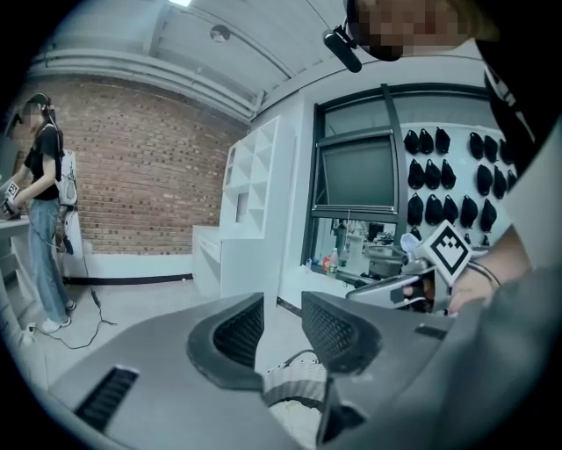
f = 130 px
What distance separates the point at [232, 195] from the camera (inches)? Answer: Roughly 70.9 in
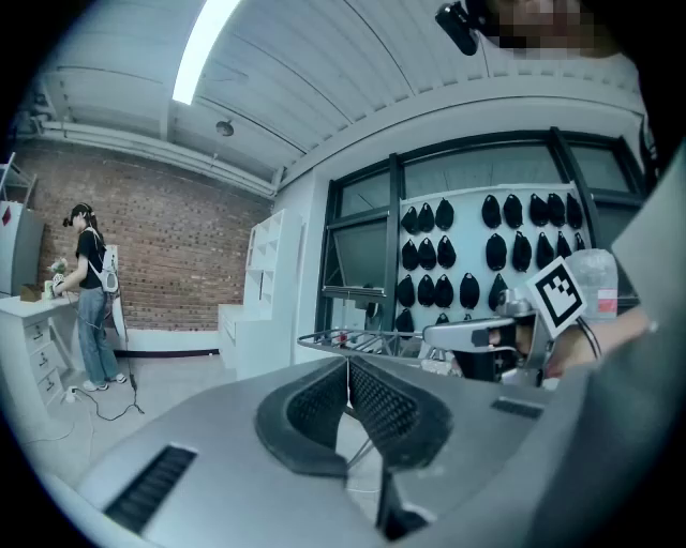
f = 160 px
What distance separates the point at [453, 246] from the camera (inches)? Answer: Roughly 45.4 in
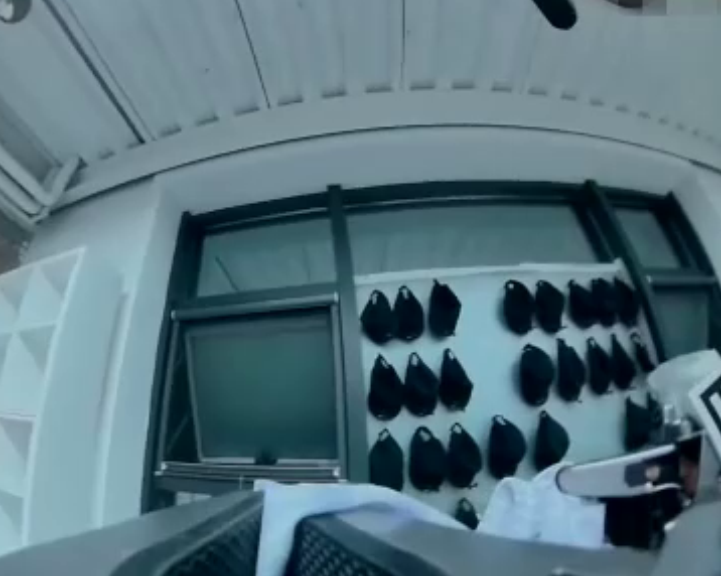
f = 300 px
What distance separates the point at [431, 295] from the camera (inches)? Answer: Roughly 58.4 in
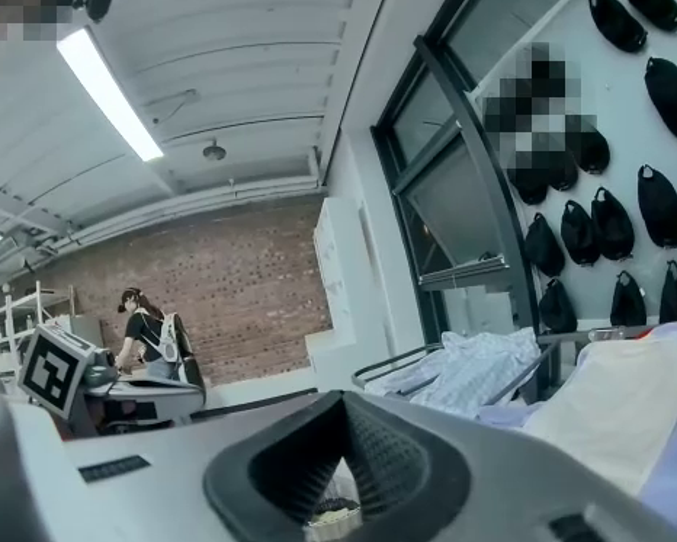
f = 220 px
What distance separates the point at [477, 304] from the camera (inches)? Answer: Roughly 54.5 in
